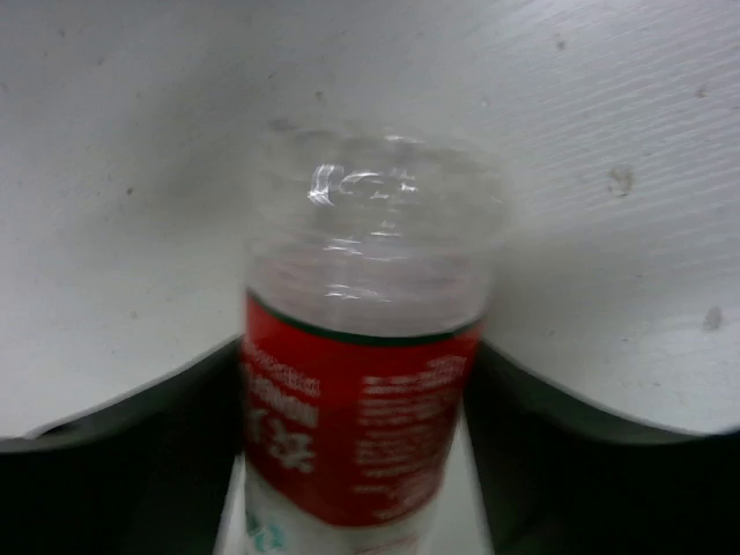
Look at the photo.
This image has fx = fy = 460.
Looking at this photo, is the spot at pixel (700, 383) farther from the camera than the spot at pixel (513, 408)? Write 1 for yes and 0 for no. 1
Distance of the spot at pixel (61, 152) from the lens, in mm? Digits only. 189
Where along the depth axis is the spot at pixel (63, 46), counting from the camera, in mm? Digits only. 173
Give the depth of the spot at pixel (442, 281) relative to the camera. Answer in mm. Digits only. 128
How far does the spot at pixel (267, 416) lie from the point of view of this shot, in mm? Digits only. 108
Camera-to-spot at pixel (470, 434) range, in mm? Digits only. 124
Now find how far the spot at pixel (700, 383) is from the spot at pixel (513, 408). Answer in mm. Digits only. 80
